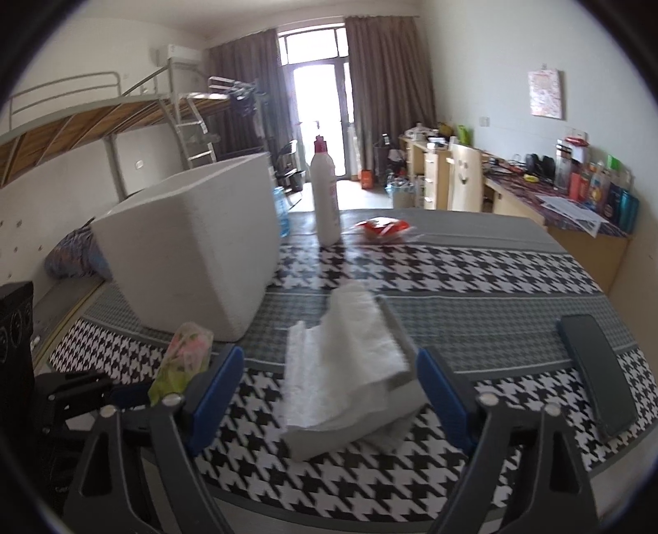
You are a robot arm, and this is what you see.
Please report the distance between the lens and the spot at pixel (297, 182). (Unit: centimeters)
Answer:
Depth: 325.2 cm.
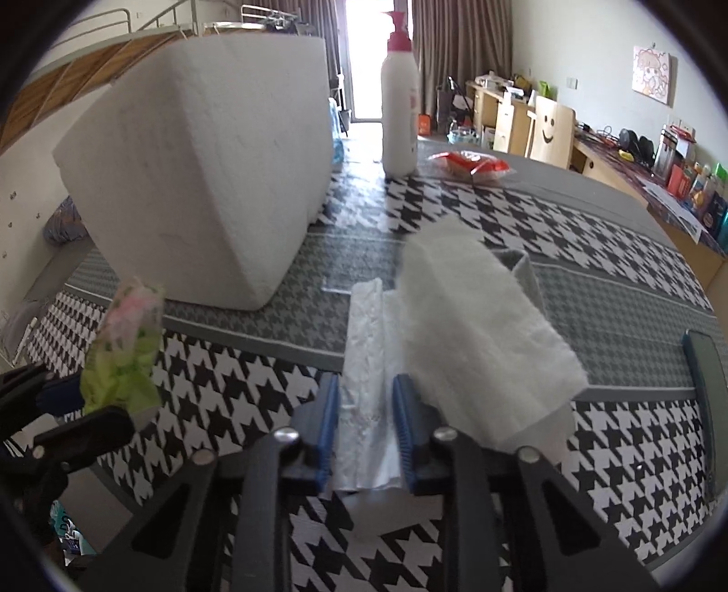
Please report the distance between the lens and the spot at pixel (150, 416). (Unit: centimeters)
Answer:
Depth: 8.9 cm.
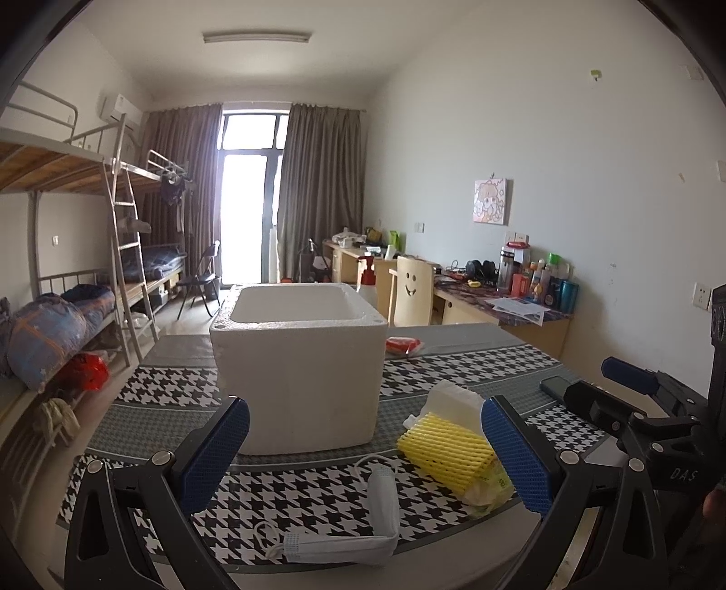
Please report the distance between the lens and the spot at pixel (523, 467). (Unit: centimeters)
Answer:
Depth: 6.8 cm.
